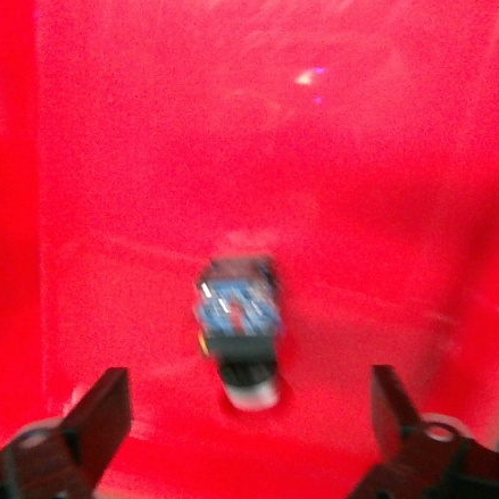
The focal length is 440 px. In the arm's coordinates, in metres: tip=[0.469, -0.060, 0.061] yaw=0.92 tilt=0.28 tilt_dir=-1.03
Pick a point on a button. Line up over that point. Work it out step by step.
Button: pixel (238, 318)
Going straight down, the gripper lands at: (265, 338)
Error right in the image ~ -0.012 m
Error up in the image ~ 0.011 m
Image right, in the arm's axes = (cos(yaw), sin(yaw)) = (cos(0.92), sin(0.92)) = (0.606, 0.796)
Image up, in the arm's axes = (-sin(yaw), cos(yaw)) = (-0.796, 0.606)
Move = error right * image right + error up * image up = -0.012 * (0.606, 0.796) + 0.011 * (-0.796, 0.606) = (-0.016, -0.003) m
New position = tip + move = (0.469, -0.060) + (-0.016, -0.003) = (0.453, -0.063) m
Length of the move = sqrt((-0.016)**2 + (-0.003)**2) = 0.016 m
Lined up before the move (within 0.02 m)? 0.016 < 0.02, so yes
